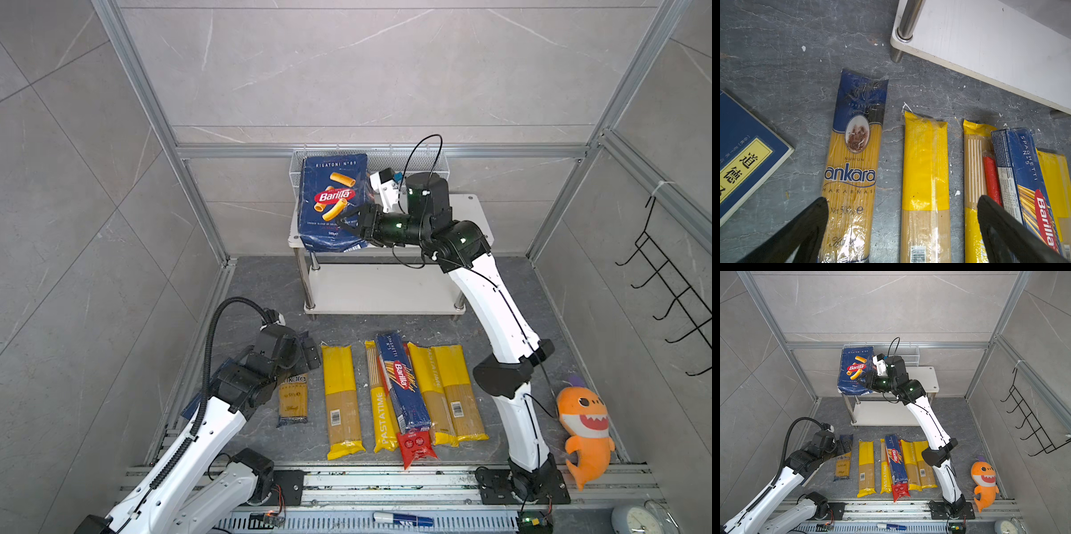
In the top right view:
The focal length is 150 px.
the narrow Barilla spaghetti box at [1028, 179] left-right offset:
right by 202 mm
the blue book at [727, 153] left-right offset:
left by 230 mm
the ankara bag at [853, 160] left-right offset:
left by 72 mm
